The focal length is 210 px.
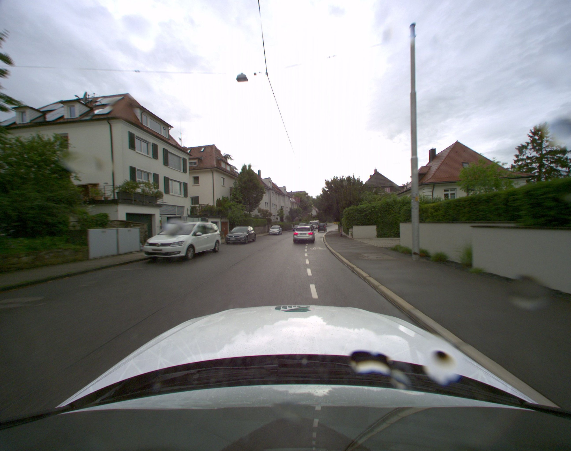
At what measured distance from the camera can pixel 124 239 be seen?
1065 cm

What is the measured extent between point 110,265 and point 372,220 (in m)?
19.6

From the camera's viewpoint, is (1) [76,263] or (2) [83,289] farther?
(1) [76,263]

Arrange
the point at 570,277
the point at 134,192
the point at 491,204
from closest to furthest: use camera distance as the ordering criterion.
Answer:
the point at 570,277
the point at 491,204
the point at 134,192

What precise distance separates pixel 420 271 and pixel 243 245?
11.9 metres

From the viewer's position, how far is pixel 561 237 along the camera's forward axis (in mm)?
4076

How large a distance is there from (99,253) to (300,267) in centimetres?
890

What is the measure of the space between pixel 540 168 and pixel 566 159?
3178 mm

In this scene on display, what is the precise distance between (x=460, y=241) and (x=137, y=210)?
1848cm

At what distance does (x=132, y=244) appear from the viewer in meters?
11.1

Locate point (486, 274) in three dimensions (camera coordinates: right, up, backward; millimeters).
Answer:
(4976, -1264, -5387)

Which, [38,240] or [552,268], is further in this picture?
[38,240]

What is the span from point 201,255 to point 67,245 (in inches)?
191

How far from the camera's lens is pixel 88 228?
8906 mm

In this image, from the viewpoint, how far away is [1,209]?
7407mm

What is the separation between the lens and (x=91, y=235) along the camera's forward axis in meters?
9.03

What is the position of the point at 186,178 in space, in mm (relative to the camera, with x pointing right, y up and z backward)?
(-12424, 5483, -25692)

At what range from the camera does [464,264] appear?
254 inches

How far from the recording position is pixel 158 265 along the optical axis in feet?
26.6

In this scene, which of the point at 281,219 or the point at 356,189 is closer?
the point at 356,189

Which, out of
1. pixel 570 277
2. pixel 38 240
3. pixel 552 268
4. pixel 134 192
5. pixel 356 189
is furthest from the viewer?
pixel 356 189

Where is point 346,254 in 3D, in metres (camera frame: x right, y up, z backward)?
(2.65, -1.40, -9.93)

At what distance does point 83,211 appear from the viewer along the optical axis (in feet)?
35.2
